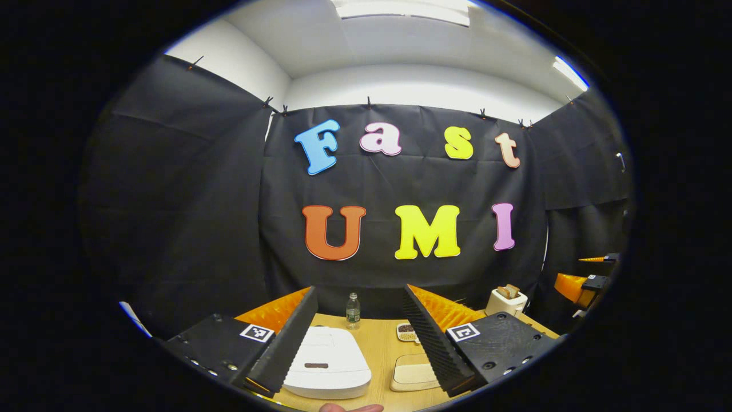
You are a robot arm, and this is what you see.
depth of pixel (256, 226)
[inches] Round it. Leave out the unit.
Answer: 32
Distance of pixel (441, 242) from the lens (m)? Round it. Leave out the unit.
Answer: 0.83
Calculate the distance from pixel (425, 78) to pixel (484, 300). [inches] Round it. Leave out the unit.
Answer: 73
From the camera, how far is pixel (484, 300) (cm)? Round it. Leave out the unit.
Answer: 73
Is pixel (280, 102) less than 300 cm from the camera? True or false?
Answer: true
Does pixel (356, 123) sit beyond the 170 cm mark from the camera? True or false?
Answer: false
